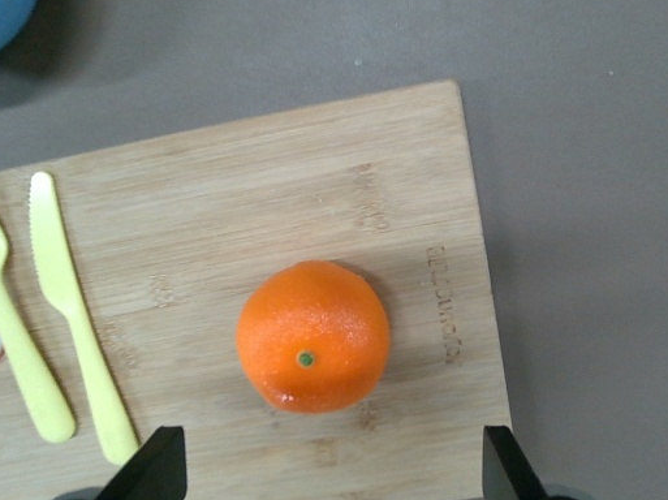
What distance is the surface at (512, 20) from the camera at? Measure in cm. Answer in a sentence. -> The surface at (512, 20) appears at a camera distance of 25.7 cm.
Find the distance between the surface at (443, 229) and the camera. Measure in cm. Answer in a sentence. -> The surface at (443, 229) lies at roughly 26.8 cm from the camera.
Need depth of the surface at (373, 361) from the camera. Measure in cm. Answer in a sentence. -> The distance from the camera to the surface at (373, 361) comes out to 24.1 cm.
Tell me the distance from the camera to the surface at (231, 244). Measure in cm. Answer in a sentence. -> Measured from the camera, the surface at (231, 244) is 28.0 cm away.
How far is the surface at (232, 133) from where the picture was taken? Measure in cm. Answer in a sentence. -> From where the picture was taken, the surface at (232, 133) is about 27.0 cm away.
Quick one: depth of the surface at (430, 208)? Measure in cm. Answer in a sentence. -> The z-distance from the camera to the surface at (430, 208) is 26.7 cm.
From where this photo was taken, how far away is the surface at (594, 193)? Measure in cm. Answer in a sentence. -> The distance between the lens and the surface at (594, 193) is 26.8 cm.
